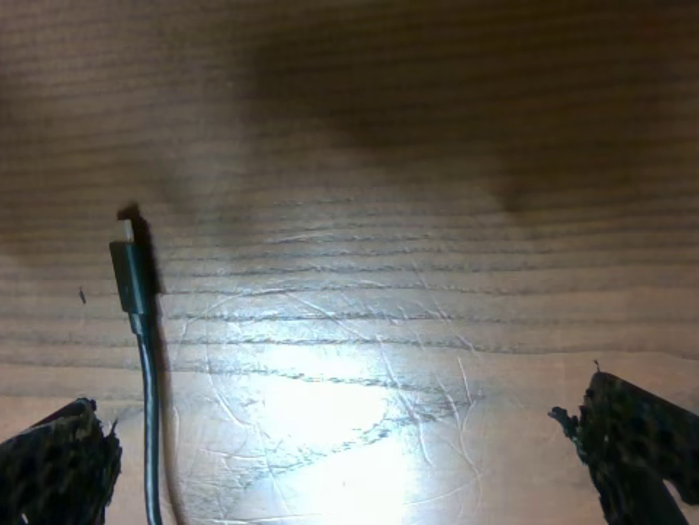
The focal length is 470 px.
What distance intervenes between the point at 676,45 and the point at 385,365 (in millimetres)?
121

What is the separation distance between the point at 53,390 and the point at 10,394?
0.02 meters

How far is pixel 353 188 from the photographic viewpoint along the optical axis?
0.14 metres

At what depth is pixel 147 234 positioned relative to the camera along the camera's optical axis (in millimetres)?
145

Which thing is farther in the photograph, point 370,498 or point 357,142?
point 370,498

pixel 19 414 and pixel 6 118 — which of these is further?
pixel 19 414

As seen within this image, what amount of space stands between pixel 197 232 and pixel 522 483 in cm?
13.7

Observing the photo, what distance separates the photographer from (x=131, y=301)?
0.14 metres

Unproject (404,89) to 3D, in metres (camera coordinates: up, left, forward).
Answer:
(0.048, -0.015, 0.133)

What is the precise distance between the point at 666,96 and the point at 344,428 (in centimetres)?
13.8

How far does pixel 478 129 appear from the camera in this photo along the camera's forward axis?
0.14m

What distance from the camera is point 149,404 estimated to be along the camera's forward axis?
0.16 m

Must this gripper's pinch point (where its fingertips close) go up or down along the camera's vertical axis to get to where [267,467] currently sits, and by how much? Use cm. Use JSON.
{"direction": "down", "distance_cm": 3.7}

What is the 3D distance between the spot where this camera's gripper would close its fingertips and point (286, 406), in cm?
6.7

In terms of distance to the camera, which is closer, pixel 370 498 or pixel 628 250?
pixel 628 250

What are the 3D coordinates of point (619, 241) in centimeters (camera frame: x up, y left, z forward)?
(0.6, -7.9, 14.2)

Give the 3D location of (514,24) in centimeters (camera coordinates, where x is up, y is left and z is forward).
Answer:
(6.4, -4.5, 12.9)

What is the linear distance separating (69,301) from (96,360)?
2.2cm

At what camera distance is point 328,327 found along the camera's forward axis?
15.1 cm

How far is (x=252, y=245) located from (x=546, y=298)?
0.09 metres

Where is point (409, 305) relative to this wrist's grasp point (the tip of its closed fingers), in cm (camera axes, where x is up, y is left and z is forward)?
(2.1, -2.3, 5.4)

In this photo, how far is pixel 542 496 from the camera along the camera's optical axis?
0.17m

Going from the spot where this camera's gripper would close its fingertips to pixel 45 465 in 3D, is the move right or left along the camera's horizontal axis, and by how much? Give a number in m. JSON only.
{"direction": "left", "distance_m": 0.044}

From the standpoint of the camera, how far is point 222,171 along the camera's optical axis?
0.14m

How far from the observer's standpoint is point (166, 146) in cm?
13.8
